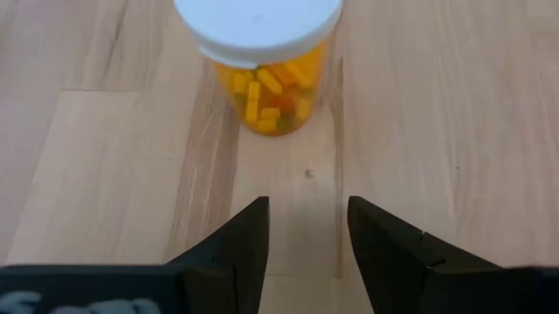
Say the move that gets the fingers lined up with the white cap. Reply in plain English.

To center the white cap on the tool axis, the gripper moves 1.7 cm to the left and 6.0 cm up.

